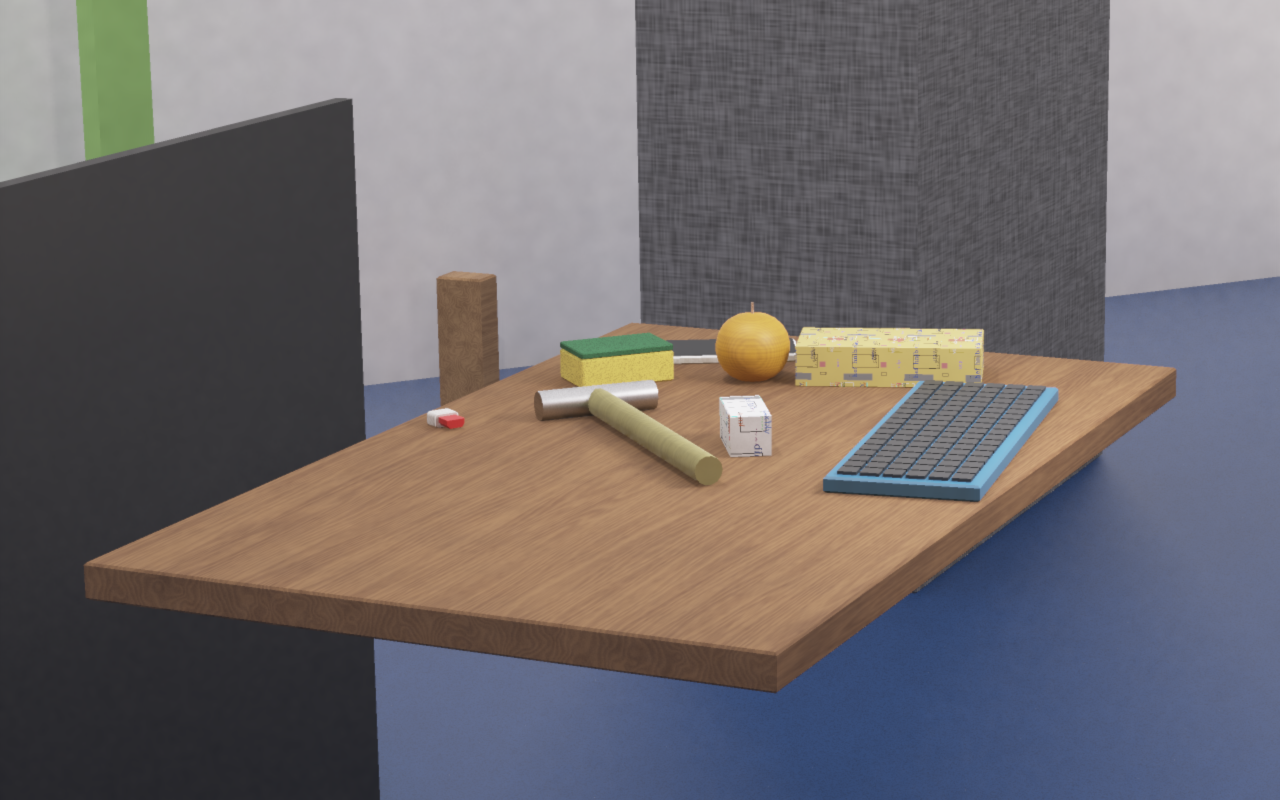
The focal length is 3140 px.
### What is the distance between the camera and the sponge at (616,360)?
2.94 m

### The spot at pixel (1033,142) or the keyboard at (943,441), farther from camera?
The spot at pixel (1033,142)

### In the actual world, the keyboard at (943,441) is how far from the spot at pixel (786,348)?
0.32 m

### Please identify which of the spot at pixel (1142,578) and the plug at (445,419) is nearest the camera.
The plug at (445,419)

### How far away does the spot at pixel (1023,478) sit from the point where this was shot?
2.60 m

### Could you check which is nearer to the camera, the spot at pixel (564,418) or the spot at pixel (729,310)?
The spot at pixel (564,418)

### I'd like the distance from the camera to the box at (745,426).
2.67 m

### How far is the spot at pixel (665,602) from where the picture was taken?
2.27 m

